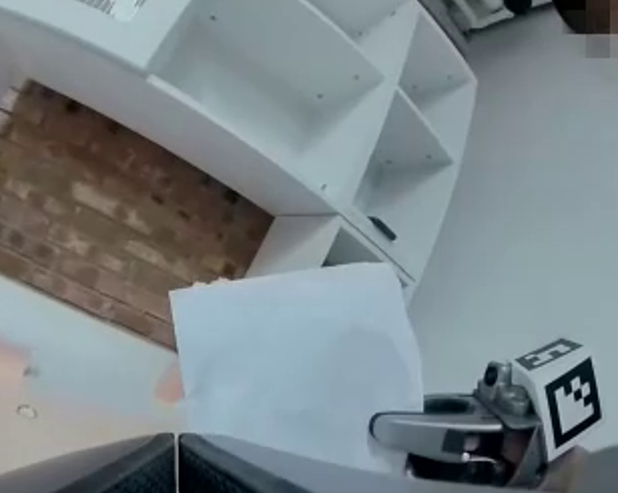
The surface at (241, 267) is how far from the camera (cm)? 82.4cm
Guess how far the surface at (354, 27) is from the lens. (in cm) 86.3cm
Q: distance between the surface at (384, 253) and the surface at (131, 193) (cm)? 58.8cm
Say the depth of the surface at (131, 193). (in cm) 63.5cm
From this vantage point, how far off is the surface at (384, 253) (cm)? 68.2cm
